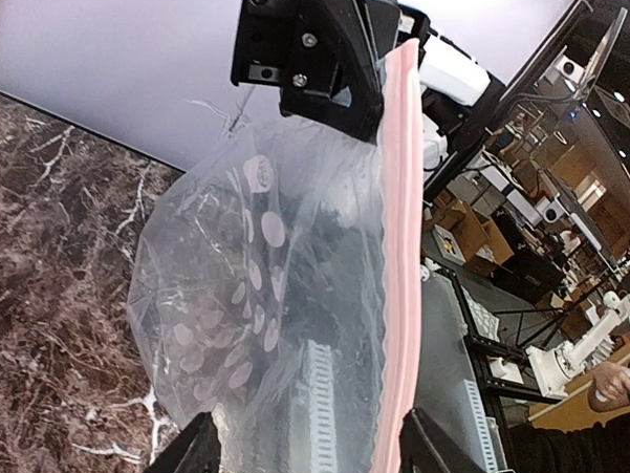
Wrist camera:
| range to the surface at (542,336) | 300.0 centimetres. |
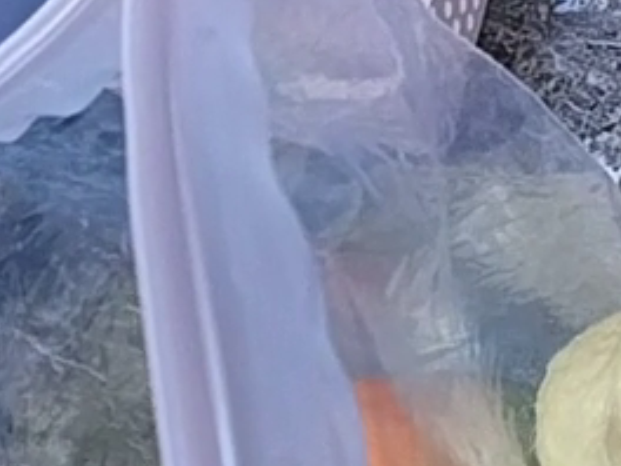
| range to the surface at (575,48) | 41.2 centimetres. |
